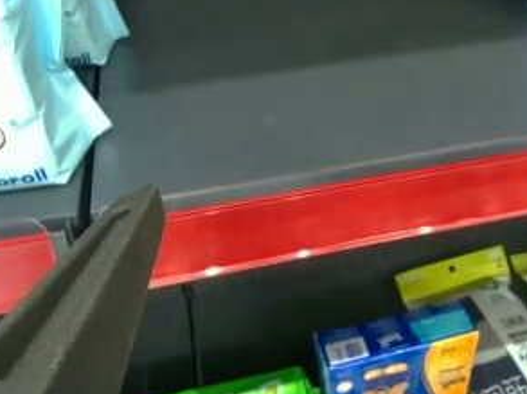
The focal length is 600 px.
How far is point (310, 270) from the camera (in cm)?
76.2
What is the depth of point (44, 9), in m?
0.31
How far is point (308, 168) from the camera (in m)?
0.34
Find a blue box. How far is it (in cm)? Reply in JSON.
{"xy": [394, 360], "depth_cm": 57.7}
